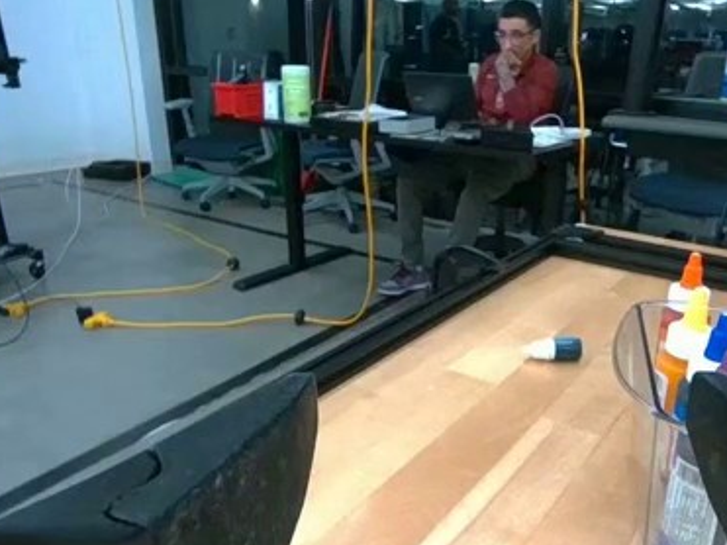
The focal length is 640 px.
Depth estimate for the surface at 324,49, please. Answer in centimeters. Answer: 342.5 centimeters
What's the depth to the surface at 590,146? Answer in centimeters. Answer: 231.7 centimeters
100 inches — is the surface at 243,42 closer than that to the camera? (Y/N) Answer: N
